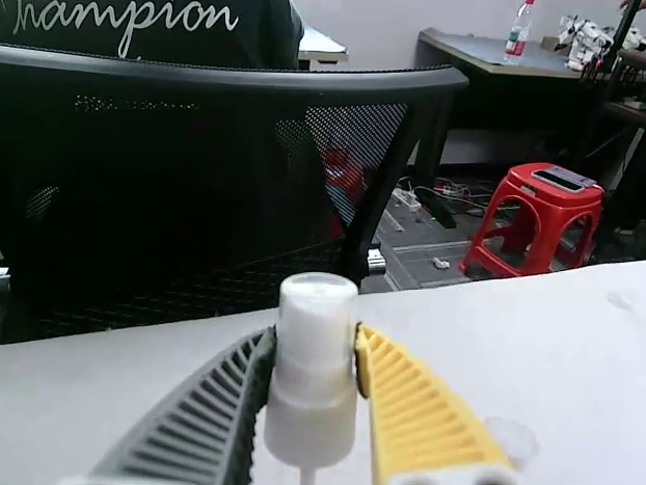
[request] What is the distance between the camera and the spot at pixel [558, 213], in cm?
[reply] I'd say 127.0 cm.
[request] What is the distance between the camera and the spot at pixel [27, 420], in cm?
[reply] I'd say 30.8 cm.
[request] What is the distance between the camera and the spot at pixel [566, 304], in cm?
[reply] I'd say 44.6 cm.
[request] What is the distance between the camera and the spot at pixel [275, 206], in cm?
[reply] I'd say 49.4 cm.
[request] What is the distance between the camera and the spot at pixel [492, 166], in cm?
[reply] I'd say 222.6 cm.
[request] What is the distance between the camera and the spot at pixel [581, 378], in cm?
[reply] I'd say 37.1 cm.
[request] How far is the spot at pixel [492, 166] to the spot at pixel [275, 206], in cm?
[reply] Somewhere around 195.7 cm.
